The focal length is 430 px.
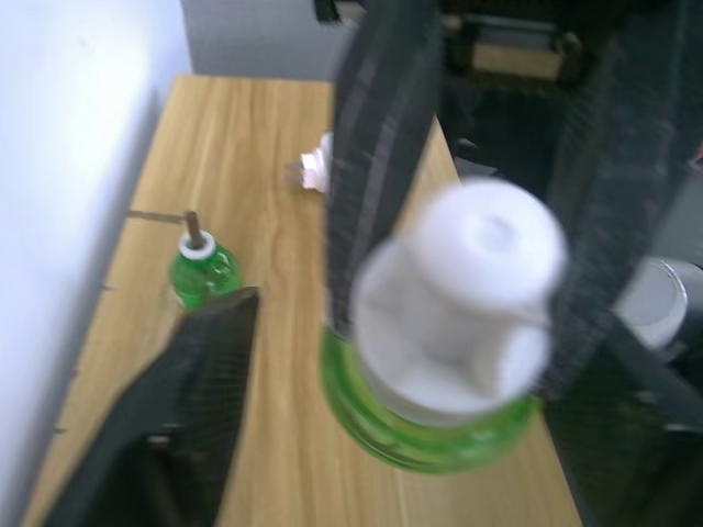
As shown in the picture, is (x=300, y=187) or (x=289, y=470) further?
(x=300, y=187)

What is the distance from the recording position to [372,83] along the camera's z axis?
74 millimetres

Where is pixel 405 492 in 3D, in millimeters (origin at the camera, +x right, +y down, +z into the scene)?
(29, 122, 230)

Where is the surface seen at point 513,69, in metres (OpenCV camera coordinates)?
(0.035, -0.042, 0.093)

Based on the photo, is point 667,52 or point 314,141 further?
point 314,141

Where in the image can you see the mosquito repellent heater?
[320,165]

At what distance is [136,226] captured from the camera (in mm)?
343

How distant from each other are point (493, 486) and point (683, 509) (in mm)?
192

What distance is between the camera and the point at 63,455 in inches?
9.19

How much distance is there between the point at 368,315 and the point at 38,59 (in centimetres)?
29.2

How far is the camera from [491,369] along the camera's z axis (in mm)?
64

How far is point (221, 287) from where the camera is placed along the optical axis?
0.945 ft

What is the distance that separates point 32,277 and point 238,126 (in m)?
0.253

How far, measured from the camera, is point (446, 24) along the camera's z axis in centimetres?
8.8

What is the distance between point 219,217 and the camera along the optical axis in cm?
35.8

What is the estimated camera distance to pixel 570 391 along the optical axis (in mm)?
62

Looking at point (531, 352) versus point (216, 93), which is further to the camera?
point (216, 93)

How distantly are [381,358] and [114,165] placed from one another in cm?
34.8
